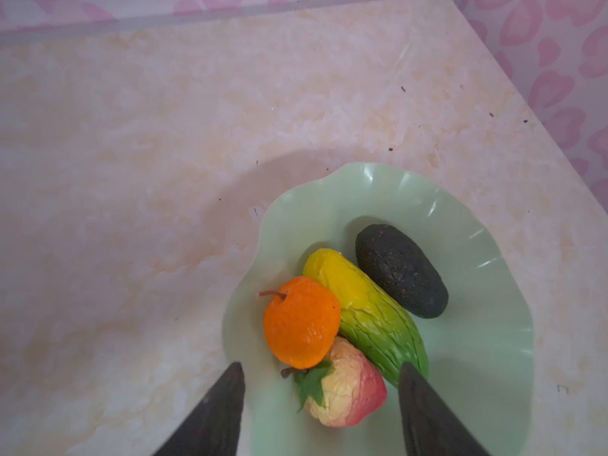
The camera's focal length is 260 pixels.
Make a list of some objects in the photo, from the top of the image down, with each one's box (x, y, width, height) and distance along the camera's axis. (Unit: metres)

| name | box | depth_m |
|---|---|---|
| black avocado | [355, 224, 94, 94] | 0.201 |
| yellow green vegetable | [303, 249, 125, 138] | 0.183 |
| orange fruit | [259, 276, 82, 93] | 0.148 |
| pink peach | [304, 337, 83, 91] | 0.157 |

